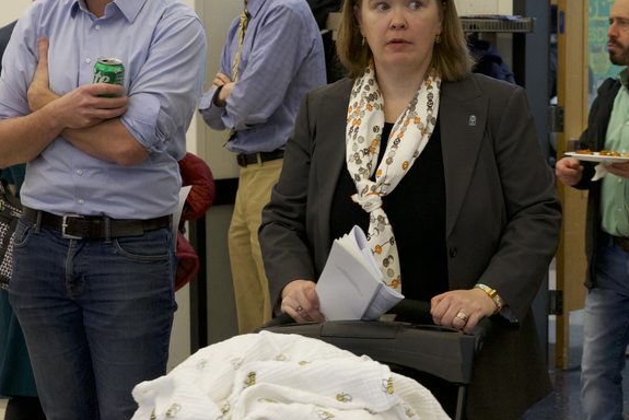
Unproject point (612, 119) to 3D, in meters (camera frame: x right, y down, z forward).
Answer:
(1.03, -0.31, 4.87)

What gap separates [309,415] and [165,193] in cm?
157

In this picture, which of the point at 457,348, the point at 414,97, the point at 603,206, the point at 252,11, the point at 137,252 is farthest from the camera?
the point at 252,11

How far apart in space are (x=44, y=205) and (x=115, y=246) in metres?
0.21

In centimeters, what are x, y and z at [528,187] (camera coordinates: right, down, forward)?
(45, -5, 294)

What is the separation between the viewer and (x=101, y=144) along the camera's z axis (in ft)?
11.3

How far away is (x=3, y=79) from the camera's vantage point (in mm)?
3665

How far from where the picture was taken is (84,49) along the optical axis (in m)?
3.59

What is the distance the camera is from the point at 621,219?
4.74 metres

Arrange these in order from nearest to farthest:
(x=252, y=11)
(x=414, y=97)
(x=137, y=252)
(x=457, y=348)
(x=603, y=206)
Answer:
(x=457, y=348) → (x=414, y=97) → (x=137, y=252) → (x=603, y=206) → (x=252, y=11)

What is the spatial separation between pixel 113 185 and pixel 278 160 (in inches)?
91.6

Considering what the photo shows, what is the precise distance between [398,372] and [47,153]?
51.2 inches

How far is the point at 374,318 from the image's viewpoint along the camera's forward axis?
265cm

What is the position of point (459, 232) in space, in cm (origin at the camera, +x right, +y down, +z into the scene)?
(30, 5, 287)

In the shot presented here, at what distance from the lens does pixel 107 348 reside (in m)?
3.54

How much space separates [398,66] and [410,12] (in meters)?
0.12

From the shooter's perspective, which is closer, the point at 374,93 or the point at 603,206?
the point at 374,93

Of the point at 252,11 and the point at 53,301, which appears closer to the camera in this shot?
the point at 53,301

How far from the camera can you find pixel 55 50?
361cm

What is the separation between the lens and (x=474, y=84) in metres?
2.97

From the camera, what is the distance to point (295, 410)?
217 centimetres

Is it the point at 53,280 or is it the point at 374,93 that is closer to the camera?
the point at 374,93

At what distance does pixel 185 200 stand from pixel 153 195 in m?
0.73
